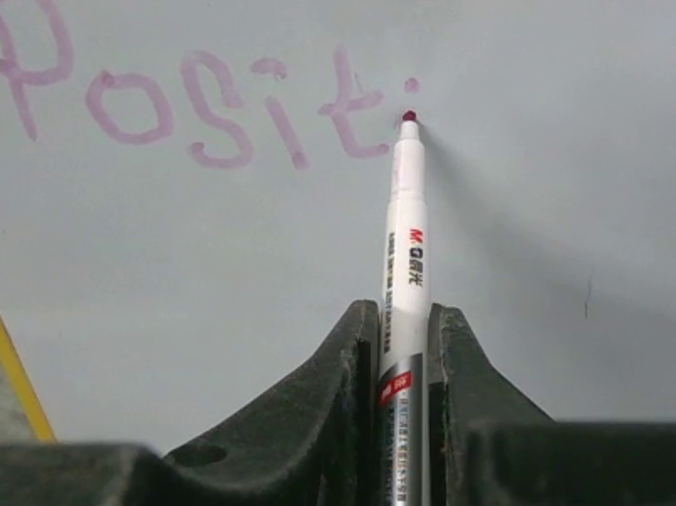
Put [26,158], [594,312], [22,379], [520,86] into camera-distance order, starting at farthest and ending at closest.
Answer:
[22,379] → [594,312] → [26,158] → [520,86]

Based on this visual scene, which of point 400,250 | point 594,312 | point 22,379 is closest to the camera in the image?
point 400,250

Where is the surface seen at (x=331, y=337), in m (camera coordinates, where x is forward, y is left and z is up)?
(0.132, 0.001, -0.015)

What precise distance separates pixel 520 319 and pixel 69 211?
0.141m

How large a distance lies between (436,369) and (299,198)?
0.100 meters

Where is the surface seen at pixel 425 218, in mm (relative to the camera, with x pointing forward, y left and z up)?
(161, -20, 8)

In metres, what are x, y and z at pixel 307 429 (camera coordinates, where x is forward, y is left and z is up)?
(0.090, 0.003, -0.021)

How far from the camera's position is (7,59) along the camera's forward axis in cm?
18.6

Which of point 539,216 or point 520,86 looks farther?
point 539,216

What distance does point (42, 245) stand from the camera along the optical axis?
22.6 centimetres

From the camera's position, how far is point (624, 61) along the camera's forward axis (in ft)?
0.569

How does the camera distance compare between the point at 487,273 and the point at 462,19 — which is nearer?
the point at 462,19

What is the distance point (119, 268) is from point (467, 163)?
110mm

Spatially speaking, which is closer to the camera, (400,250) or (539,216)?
(400,250)

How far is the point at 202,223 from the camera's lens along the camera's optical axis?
0.710 ft

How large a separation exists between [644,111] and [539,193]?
0.121 feet

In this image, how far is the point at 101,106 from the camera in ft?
0.634

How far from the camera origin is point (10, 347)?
0.838 ft

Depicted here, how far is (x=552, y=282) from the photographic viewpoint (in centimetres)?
22.4

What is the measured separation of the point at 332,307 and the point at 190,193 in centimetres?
5.8

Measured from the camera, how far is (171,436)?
11.19 inches

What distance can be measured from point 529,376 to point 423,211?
11.8cm

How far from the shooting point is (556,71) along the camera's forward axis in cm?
17.7
